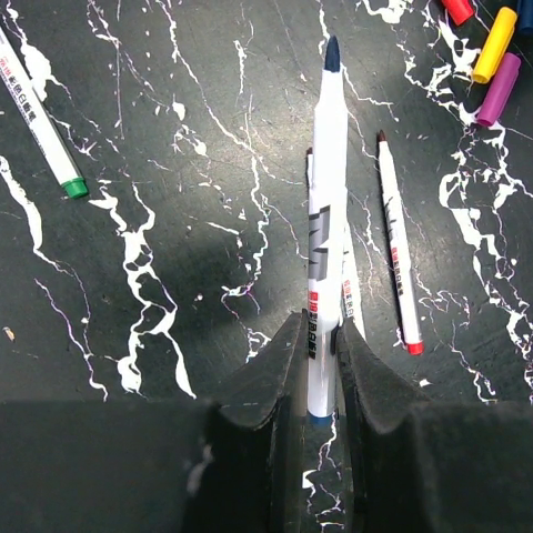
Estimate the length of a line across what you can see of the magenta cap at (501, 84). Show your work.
Actual span ≈ 4.3 cm
Opposite edges: (484, 125), (514, 56)
Span in pixels = √((514 - 484)² + (125 - 56)²) = 75 px
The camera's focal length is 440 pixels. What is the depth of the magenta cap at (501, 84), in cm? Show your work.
Distance = focal length × actual span / span in pixels = 440 × 4.3 / 75 = 25.2 cm
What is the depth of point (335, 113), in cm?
9.9
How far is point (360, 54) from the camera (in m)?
0.246
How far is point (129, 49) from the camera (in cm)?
22.0
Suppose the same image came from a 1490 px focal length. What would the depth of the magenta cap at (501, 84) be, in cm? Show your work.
Distance = focal length × actual span / span in pixels = 1490 × 4.3 / 75 = 85.4 cm
